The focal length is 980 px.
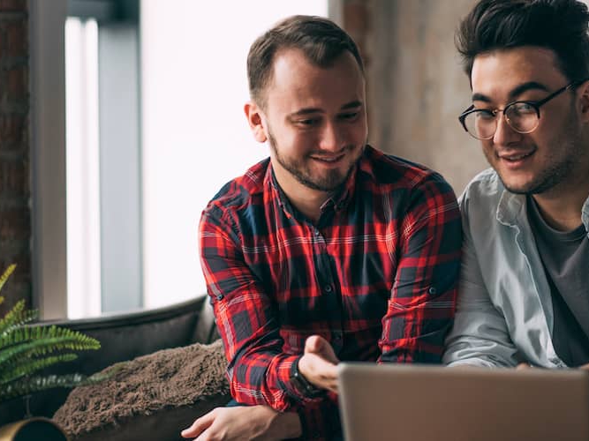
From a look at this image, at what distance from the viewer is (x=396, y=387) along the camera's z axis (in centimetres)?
114

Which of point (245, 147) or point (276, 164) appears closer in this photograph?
point (276, 164)

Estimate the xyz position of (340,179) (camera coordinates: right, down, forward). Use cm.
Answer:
(8, -8, 180)

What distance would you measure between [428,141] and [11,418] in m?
2.02

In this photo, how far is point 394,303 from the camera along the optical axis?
1.81m

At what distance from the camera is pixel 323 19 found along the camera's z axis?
192 centimetres

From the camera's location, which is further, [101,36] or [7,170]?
[101,36]

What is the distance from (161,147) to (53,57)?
902 millimetres

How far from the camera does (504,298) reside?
6.09 ft

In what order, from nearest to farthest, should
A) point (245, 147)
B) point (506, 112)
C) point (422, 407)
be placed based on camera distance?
point (422, 407), point (506, 112), point (245, 147)

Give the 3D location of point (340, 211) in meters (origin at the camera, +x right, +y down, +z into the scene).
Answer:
(0.09, -0.02, 1.89)

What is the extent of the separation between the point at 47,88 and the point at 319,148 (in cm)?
86

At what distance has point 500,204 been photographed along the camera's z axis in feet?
6.15

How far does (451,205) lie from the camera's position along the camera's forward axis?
1862 mm

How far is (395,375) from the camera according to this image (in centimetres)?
113

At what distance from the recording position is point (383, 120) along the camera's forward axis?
3.71m

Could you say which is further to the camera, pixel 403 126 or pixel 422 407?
pixel 403 126

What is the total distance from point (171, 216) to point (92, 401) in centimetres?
130

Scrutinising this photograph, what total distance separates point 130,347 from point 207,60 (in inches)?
48.7

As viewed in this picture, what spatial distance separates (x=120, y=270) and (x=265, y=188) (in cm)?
147

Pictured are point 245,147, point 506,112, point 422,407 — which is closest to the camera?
point 422,407

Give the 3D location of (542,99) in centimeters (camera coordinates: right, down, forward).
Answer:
(45, -22, 175)

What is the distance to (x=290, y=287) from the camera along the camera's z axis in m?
1.90
